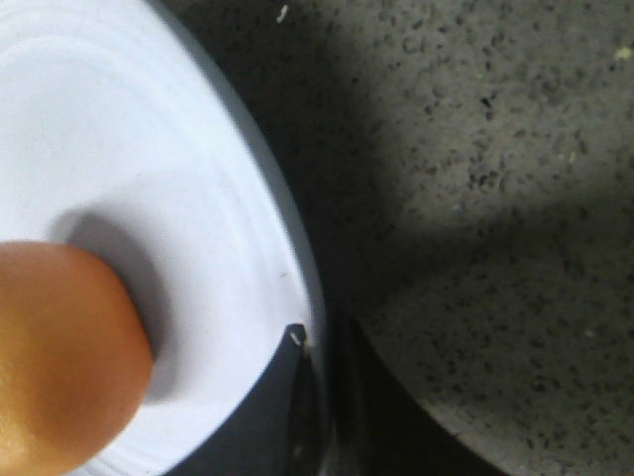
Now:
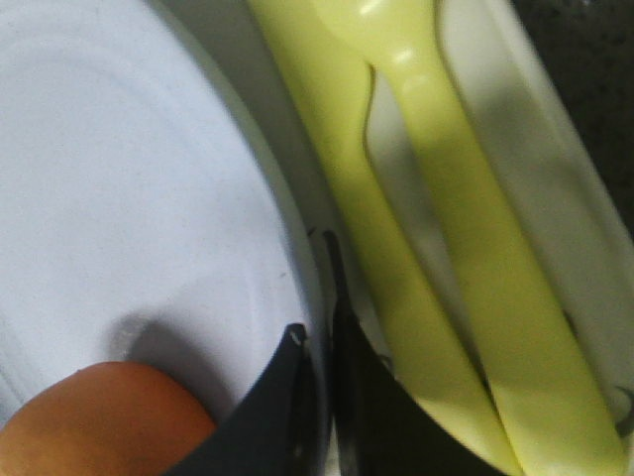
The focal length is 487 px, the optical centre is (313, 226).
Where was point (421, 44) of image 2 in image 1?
out of view
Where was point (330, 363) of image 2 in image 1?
on the gripper
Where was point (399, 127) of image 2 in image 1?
out of view
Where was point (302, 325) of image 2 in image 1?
on the gripper
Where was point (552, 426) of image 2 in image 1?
out of view
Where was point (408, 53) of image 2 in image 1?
out of view
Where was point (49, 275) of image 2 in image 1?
out of view
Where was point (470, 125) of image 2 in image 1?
out of view
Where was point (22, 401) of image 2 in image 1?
out of view
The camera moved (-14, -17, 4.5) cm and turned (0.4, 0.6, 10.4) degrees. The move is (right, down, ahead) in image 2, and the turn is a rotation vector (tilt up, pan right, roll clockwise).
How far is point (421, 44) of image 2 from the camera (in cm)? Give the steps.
Match in image 1: out of view, so can't triangulate
Estimated depth ≈ 10.0 cm
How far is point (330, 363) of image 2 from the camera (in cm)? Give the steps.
Match in image 1: it moves with the camera, so can't triangulate
Estimated depth ≈ 9.7 cm
